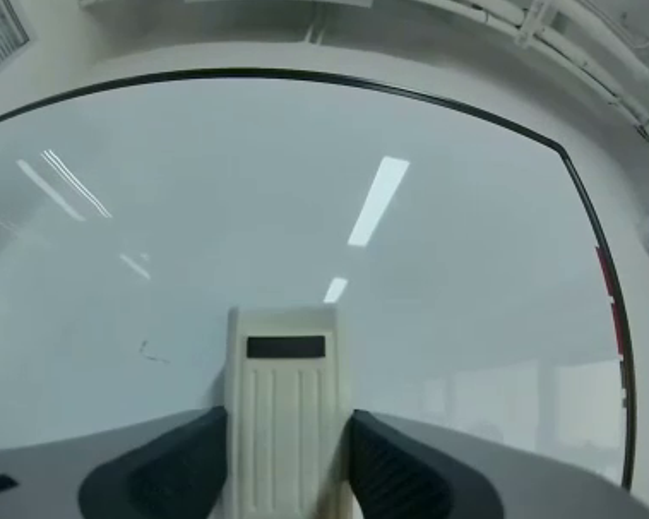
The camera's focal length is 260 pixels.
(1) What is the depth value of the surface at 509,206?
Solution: 22.8 cm.
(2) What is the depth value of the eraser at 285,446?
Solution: 8.2 cm.
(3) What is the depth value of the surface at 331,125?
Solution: 24.0 cm.
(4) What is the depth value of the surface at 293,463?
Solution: 8.0 cm.
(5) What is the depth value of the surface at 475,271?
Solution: 18.9 cm.
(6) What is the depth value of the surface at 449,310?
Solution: 17.2 cm.
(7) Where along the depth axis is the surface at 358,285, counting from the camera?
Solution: 17.1 cm.
